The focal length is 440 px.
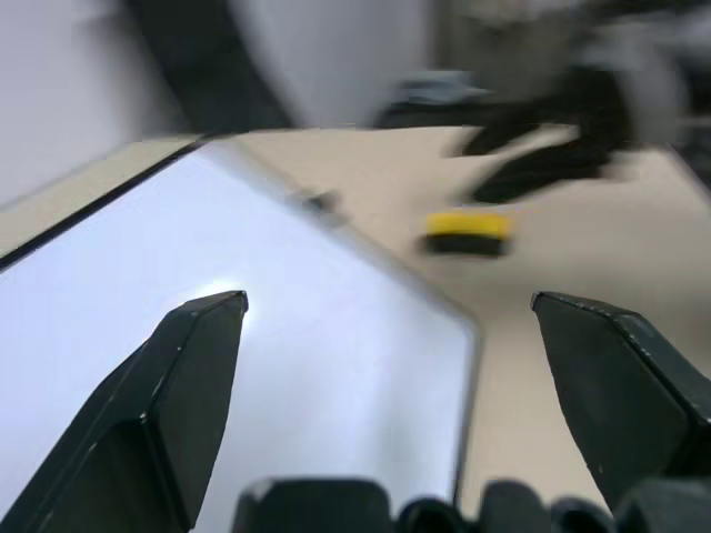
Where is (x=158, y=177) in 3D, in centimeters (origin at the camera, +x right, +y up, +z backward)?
(-10.4, 4.9, -23.1)

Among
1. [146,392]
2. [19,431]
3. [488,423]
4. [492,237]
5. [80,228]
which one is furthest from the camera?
[492,237]

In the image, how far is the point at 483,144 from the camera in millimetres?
292

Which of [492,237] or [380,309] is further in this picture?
[492,237]

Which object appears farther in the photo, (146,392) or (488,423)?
(488,423)

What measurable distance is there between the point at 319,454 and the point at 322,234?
0.427 feet

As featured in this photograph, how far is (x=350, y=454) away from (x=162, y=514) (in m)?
0.127

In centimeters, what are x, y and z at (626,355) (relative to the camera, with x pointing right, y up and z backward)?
(4.4, -1.4, -7.0)

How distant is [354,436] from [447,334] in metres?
0.094

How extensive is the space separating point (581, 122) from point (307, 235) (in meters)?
0.163

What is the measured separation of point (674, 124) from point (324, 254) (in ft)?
0.630

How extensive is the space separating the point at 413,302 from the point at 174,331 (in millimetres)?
202

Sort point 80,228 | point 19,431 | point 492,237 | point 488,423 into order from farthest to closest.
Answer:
point 492,237 > point 488,423 > point 80,228 > point 19,431

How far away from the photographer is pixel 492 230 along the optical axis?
0.353 meters

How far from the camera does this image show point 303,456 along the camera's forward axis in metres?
0.173

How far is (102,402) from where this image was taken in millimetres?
60

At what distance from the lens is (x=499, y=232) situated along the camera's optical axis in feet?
1.152

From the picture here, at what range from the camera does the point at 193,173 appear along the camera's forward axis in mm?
246

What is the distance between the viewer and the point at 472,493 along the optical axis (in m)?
0.199

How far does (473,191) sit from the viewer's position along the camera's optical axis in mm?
278

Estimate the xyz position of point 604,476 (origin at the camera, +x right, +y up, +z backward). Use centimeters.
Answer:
(4.3, -3.6, -7.5)

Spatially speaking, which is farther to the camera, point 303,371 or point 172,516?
point 303,371

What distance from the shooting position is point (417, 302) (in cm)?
26.5
